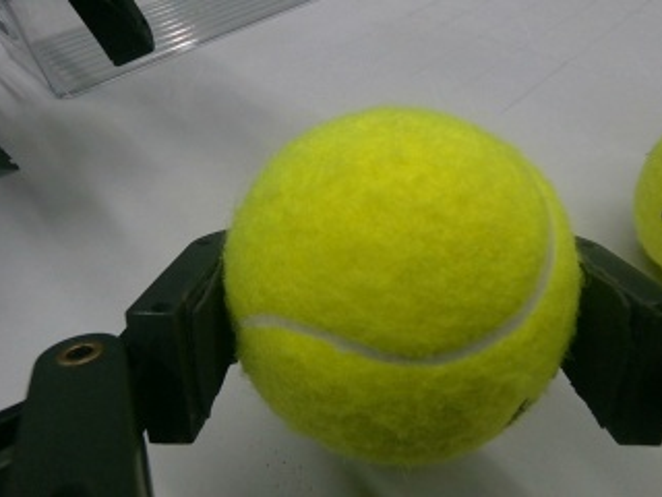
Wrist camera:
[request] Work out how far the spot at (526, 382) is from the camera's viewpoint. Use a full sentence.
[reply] The picture puts the spot at (526, 382) at a depth of 57 mm.
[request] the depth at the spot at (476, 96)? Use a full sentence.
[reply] In camera coordinates, the spot at (476, 96) has a depth of 239 mm.
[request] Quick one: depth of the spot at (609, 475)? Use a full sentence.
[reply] By my estimate, the spot at (609, 475) is 111 mm from the camera.
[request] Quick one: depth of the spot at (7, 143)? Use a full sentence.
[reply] The distance between the lens and the spot at (7, 143) is 234 mm.
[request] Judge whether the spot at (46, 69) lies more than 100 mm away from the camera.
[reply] yes
